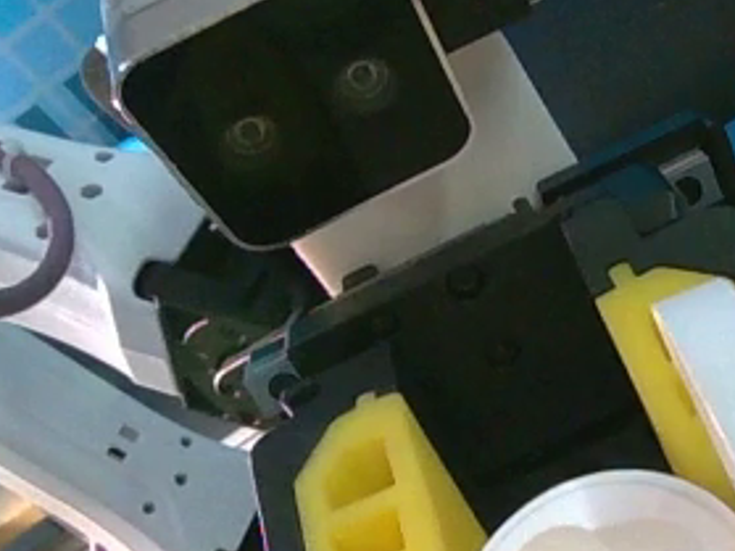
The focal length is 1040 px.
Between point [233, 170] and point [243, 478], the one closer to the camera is point [233, 170].
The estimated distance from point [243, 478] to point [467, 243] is 320 mm.
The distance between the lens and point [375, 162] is 156 mm.
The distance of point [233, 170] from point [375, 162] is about 21 mm.
